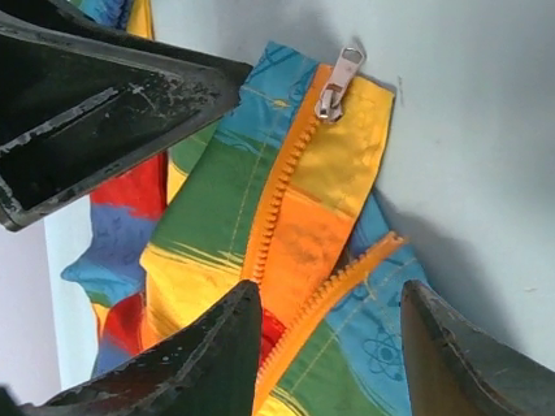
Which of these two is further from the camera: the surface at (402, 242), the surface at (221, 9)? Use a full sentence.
Seen from the camera, of the surface at (402, 242) and the surface at (221, 9) the further one is the surface at (221, 9).
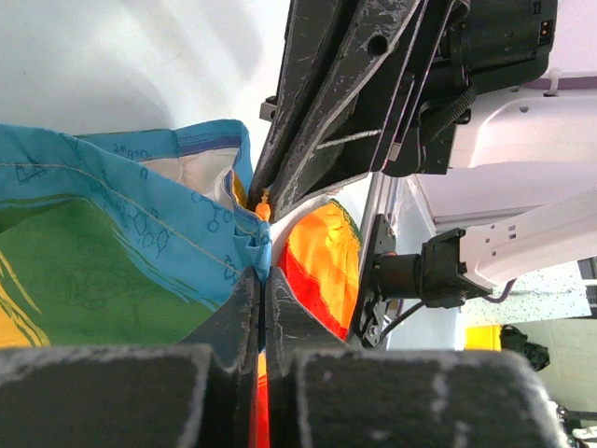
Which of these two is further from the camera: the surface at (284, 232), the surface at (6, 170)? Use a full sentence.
Seen from the camera, of the surface at (284, 232) and the surface at (6, 170) the further one is the surface at (284, 232).
